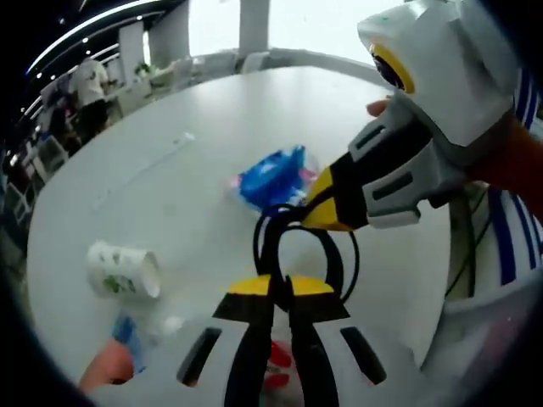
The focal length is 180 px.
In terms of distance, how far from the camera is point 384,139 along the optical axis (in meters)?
0.101

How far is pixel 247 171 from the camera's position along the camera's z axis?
11.43 inches

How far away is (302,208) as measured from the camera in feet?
0.511

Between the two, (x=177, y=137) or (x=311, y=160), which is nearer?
(x=311, y=160)

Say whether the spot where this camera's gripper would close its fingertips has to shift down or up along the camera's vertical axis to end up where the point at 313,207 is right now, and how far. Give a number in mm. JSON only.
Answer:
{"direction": "up", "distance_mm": 44}

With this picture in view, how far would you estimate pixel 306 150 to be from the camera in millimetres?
350

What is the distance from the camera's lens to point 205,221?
229 mm

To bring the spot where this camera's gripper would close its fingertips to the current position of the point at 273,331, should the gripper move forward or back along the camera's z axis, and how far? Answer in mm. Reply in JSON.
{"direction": "forward", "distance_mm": 20}

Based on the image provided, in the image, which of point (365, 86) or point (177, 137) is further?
point (365, 86)

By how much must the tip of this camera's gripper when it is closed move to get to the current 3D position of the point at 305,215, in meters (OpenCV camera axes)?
(0.026, -0.036, 0.027)

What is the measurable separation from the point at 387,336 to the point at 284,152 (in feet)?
1.066

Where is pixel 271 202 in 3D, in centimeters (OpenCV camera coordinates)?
(-1.0, 0.4, 24.1)

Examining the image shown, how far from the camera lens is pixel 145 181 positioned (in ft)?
0.907

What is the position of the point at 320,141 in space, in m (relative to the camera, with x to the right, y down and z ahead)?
(0.093, -0.130, 0.381)

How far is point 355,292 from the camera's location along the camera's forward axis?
0.173 metres

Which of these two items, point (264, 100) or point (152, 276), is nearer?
point (152, 276)

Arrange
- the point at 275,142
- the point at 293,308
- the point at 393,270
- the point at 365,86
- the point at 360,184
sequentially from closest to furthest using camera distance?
1. the point at 293,308
2. the point at 360,184
3. the point at 393,270
4. the point at 275,142
5. the point at 365,86

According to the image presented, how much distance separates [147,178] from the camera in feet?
0.923

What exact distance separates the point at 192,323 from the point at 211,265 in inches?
2.92

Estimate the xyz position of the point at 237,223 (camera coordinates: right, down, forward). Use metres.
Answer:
(-0.054, 0.032, 0.231)

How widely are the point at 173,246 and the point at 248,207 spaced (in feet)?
0.386

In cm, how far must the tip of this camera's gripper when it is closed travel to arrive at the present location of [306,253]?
9.1

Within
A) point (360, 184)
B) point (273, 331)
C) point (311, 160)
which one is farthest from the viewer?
point (311, 160)

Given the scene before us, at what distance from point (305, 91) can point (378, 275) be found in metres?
0.734

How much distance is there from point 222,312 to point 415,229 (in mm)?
300

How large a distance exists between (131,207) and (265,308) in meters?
0.299

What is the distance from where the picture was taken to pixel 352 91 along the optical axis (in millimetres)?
811
